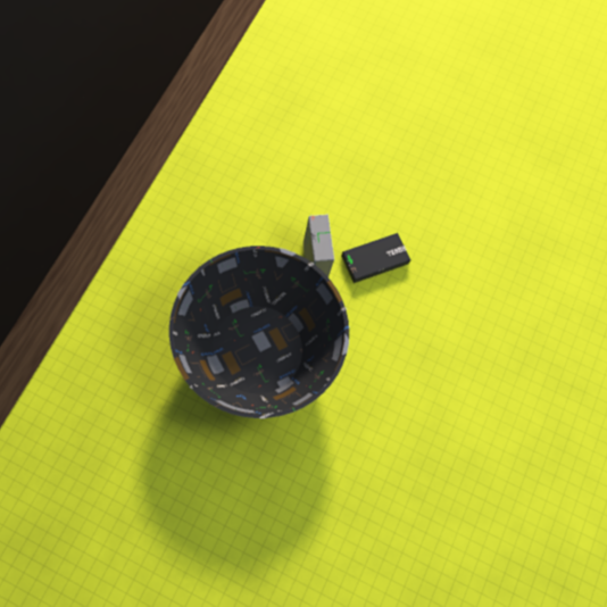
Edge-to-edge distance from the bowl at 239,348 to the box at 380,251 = 6.1 centimetres
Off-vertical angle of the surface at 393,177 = 90 degrees
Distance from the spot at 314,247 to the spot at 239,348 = 12.5 centimetres
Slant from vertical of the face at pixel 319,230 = 90 degrees
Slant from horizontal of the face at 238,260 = 71 degrees
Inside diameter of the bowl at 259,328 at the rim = 15.6 centimetres
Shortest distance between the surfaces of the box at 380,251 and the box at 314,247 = 1.9 centimetres
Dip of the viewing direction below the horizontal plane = 70 degrees
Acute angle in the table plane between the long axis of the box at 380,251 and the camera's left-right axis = 22 degrees
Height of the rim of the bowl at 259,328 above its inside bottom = 6.9 centimetres
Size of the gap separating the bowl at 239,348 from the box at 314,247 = 0.8 centimetres
